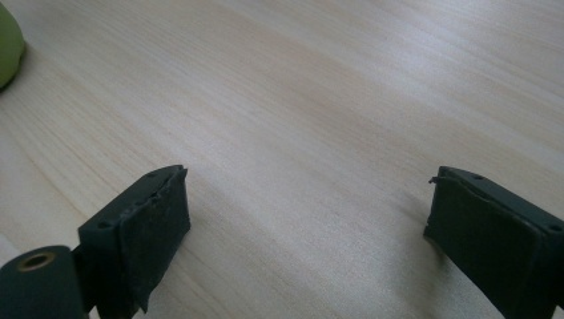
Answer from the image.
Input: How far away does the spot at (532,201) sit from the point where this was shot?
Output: 10.7 centimeters
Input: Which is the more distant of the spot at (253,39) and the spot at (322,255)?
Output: the spot at (253,39)
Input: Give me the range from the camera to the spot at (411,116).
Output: 12.5 centimeters
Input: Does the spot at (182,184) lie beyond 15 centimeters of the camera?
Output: no
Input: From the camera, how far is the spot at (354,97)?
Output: 13.0 centimeters
